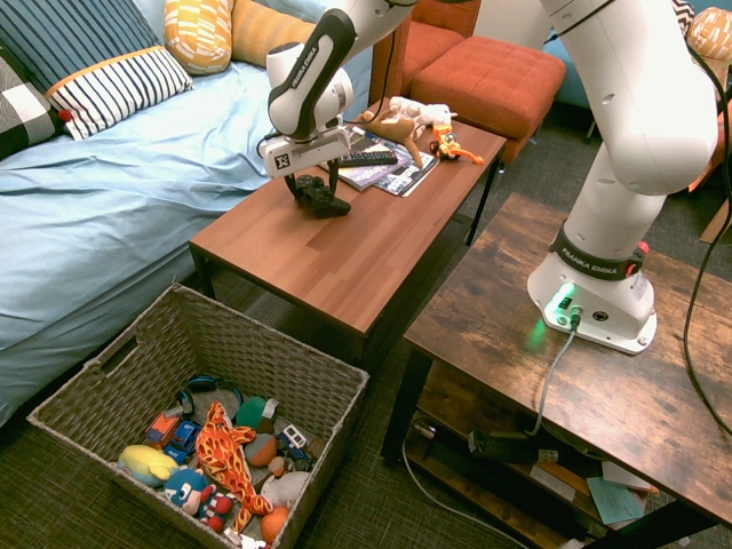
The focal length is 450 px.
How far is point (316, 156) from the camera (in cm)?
100.4
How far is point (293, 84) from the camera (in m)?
0.747
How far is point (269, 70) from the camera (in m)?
0.855
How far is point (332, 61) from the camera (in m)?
0.692
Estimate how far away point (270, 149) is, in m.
0.950
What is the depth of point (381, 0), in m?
0.636
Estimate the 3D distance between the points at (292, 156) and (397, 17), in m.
0.398
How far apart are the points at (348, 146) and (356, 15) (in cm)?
38.0
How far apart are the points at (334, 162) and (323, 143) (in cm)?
6.0
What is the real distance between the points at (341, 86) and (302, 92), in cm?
11.5
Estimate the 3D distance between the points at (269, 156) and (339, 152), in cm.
16.1
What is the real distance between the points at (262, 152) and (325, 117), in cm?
20.6
